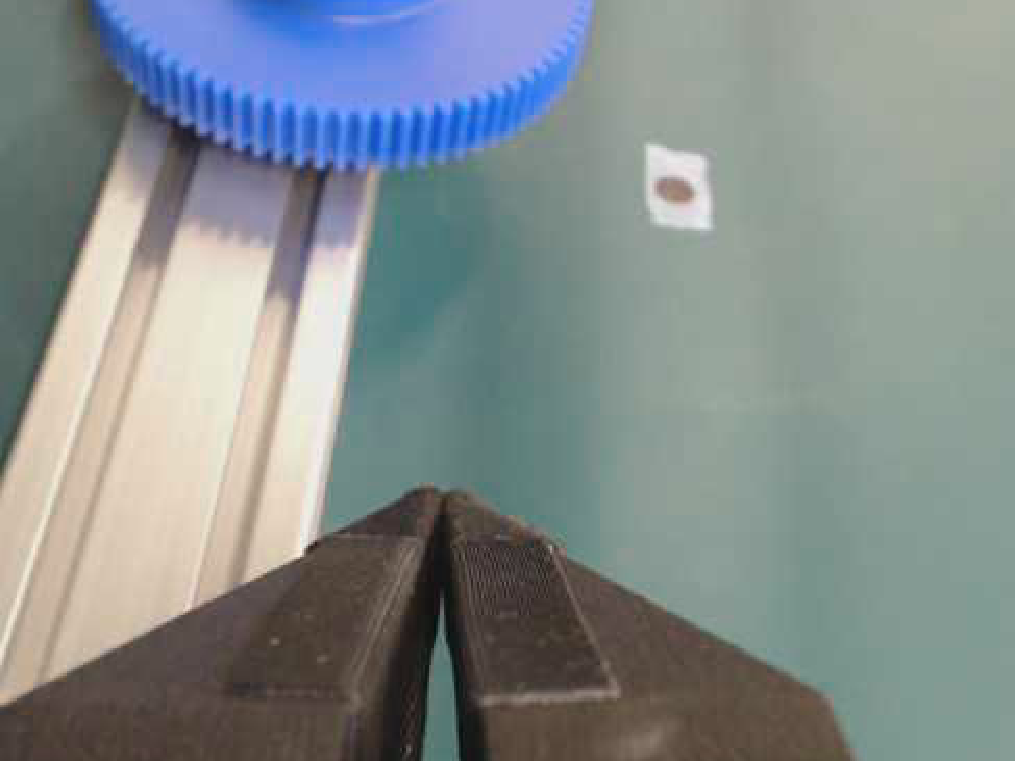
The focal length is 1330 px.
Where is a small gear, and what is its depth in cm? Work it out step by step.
Pixel: (303, 74)
Opposite edges: (124, 75), (572, 75)
Span in pixels = 572 - 124 = 448 px
True span: about 11.3 cm
Distance = focal length * true span / span in pixels = 1330 * 11.3 / 448 = 33.5 cm
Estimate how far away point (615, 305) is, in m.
0.361
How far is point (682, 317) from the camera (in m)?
0.362
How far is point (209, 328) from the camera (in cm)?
31.0
